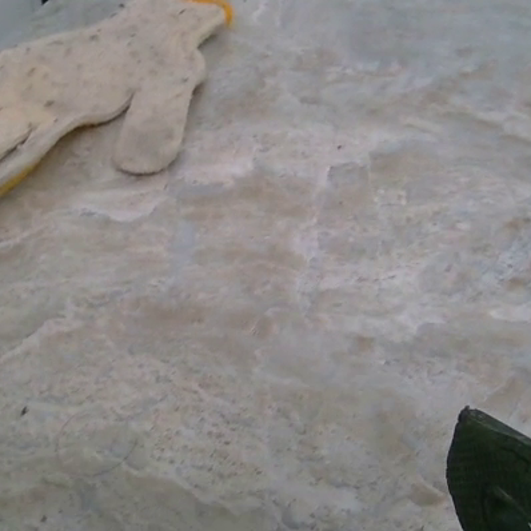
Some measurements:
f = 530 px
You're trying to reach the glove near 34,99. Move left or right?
left
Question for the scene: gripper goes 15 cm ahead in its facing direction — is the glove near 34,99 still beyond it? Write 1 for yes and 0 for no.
1
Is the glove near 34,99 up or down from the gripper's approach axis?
up
